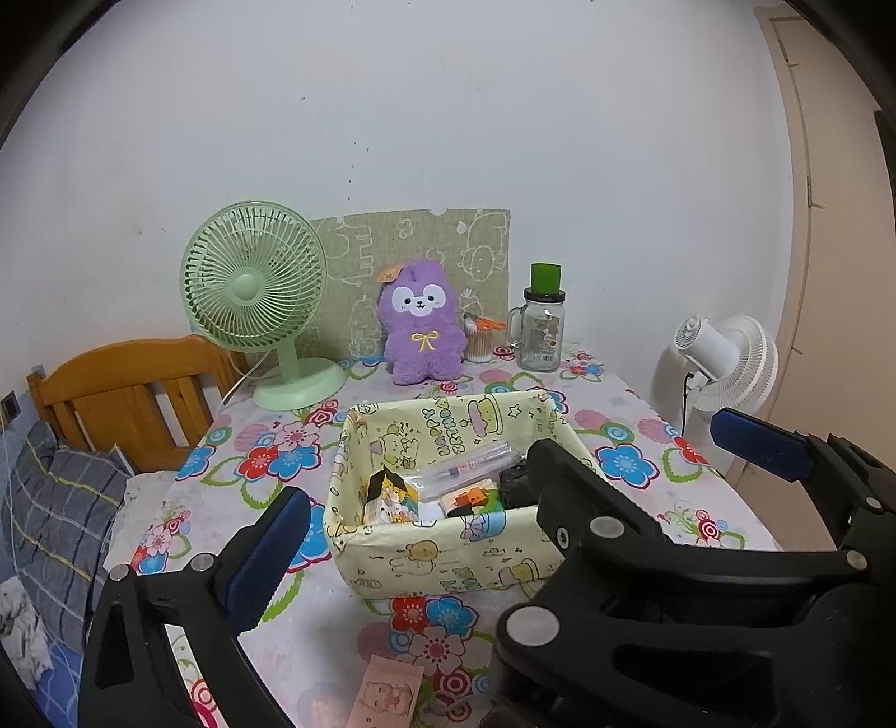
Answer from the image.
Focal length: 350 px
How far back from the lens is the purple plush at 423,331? I'd say 54.9cm.
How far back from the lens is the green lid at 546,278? I'd say 53.0cm.
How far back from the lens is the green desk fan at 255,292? I'd say 37.4cm.
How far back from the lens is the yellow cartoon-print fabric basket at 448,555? I'd say 20.6cm.
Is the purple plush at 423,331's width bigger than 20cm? no
